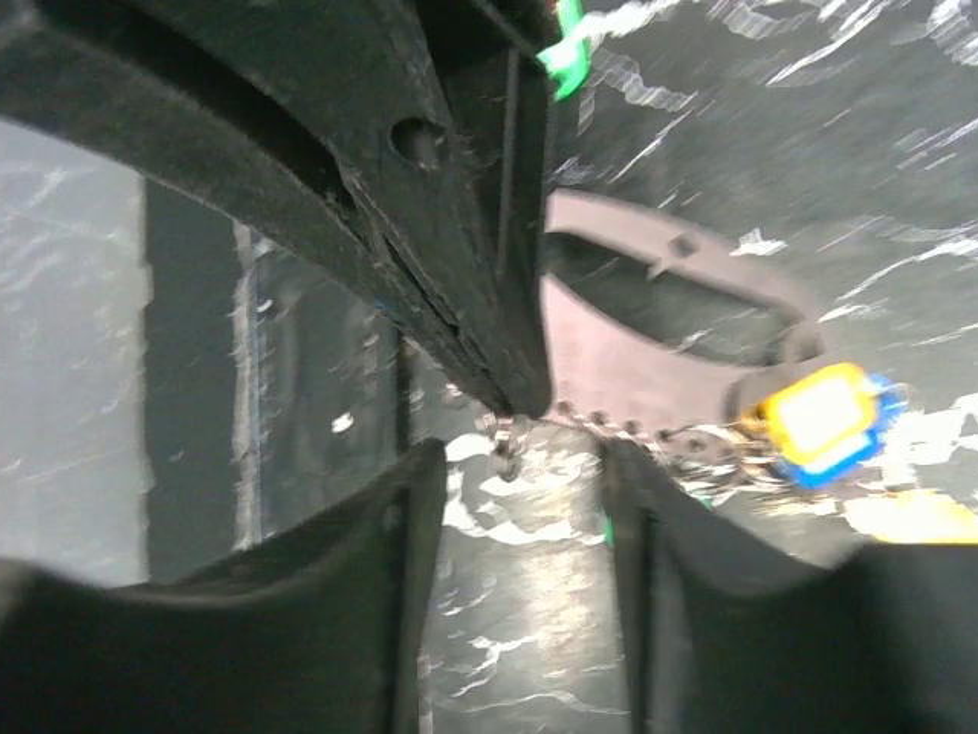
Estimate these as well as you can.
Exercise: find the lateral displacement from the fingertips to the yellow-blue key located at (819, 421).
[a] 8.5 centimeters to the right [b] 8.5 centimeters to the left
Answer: a
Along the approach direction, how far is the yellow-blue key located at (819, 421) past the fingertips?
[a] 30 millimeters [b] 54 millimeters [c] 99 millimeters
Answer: a
